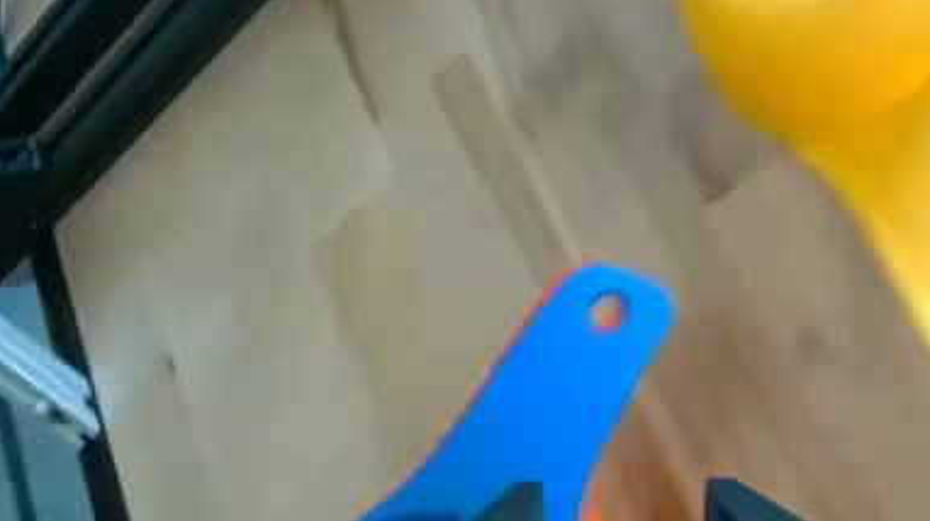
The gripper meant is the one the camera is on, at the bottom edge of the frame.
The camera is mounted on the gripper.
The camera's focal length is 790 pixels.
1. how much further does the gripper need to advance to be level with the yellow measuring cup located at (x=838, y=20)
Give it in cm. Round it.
9 centimeters.
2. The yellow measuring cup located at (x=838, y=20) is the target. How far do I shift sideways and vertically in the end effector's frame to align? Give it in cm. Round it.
Right 5 centimeters and up 7 centimeters.
